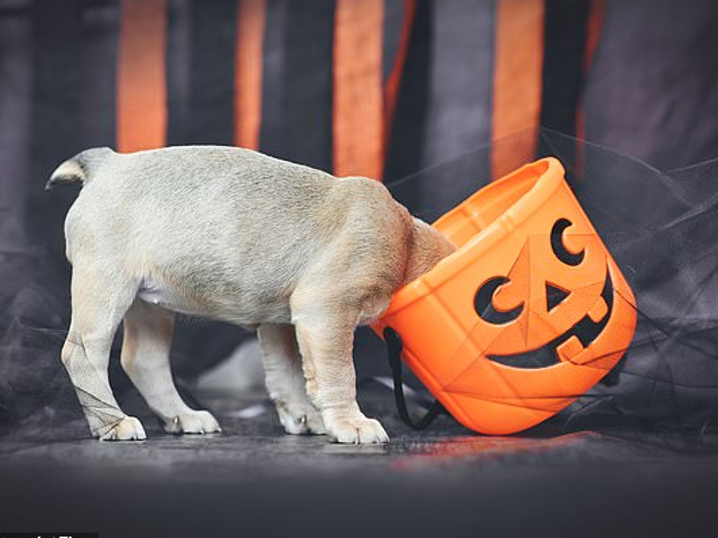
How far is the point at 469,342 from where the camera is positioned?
7.11ft

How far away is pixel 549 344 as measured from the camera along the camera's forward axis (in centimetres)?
230

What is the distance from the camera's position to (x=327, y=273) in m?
2.23

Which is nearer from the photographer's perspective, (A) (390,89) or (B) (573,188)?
(B) (573,188)

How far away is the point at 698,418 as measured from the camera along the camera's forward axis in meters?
2.17

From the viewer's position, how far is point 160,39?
133 inches

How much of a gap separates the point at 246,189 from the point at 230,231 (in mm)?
112

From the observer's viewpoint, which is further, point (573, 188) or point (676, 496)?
point (573, 188)

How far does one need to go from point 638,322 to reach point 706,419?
0.25m

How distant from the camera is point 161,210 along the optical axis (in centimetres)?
228

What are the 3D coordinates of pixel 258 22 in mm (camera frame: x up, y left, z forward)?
(829, 336, 3360)

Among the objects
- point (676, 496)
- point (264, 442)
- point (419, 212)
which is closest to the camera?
point (676, 496)

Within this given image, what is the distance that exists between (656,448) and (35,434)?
1.32 meters

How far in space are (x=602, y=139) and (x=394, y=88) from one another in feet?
2.32

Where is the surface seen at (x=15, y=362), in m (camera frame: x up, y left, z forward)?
(-0.22, 0.79, 2.31)

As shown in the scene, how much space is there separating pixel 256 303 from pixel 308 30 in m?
1.38

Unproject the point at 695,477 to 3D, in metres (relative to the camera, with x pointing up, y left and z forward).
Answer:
(-0.37, -0.59, 1.77)

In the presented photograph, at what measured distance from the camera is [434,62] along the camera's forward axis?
3.36 m

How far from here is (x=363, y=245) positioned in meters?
2.26

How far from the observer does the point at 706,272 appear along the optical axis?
7.34 feet

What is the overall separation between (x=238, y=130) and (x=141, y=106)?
1.12 feet

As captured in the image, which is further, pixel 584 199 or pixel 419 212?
pixel 419 212

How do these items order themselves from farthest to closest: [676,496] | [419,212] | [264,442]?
[419,212] > [264,442] > [676,496]
